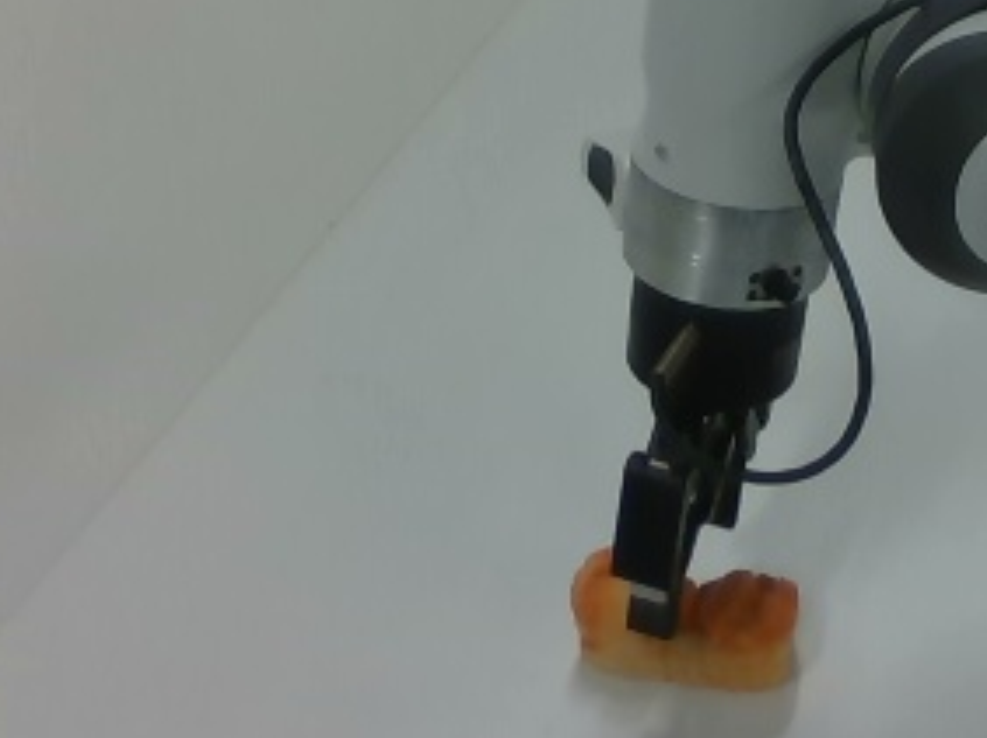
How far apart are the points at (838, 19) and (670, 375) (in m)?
0.173
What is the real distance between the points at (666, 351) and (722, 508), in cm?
15.2
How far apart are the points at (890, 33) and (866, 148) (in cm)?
6.2
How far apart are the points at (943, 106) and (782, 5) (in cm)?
8.0
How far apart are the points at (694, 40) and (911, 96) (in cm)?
9.0
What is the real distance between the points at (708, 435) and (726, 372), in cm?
3.6
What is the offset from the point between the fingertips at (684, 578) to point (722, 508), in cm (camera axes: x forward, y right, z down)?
2.7, 1.9, -2.9
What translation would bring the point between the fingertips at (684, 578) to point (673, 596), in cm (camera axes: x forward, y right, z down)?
-5.6, -0.6, 0.0
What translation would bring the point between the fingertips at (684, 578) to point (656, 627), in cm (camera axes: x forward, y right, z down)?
-5.3, -1.4, 1.4
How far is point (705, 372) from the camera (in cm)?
87.5
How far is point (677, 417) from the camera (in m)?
0.889
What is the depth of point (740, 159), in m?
0.819
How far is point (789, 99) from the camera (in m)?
0.803
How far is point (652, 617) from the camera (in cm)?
92.3
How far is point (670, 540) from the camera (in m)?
0.879
